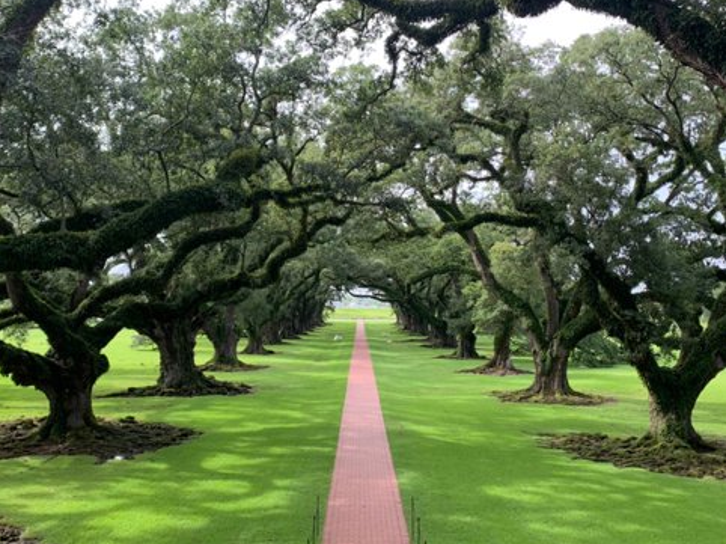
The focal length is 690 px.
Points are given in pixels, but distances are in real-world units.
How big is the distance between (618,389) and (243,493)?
2465 cm

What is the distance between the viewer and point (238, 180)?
1423 centimetres

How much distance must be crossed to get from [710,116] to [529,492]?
39.1 feet

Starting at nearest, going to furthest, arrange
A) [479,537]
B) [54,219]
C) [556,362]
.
[479,537] < [54,219] < [556,362]

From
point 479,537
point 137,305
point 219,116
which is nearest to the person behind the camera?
point 479,537

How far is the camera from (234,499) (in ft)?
35.2

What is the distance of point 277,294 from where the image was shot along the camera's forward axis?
48.1 metres

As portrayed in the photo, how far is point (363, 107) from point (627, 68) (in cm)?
659

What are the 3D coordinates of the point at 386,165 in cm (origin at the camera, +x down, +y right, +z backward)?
(-307, 66, -1983)

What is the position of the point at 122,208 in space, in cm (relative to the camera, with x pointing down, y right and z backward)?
(-135, -513, -1456)

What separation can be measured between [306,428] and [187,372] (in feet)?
32.2

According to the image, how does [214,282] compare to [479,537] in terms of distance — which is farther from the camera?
[214,282]

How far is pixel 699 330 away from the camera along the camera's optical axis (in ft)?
58.7

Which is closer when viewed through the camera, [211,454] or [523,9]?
[523,9]

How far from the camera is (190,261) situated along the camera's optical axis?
23.1 metres

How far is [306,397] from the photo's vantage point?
24.7 m

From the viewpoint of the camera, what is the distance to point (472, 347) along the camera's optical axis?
4817cm

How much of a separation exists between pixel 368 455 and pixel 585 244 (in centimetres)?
656

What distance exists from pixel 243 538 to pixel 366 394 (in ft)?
56.1

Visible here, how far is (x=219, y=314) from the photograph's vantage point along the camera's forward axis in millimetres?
34990

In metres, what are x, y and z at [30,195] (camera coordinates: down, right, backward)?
(-1.23, -5.31, -10.84)

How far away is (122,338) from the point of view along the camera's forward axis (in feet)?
233

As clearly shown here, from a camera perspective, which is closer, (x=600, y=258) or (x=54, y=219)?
(x=54, y=219)
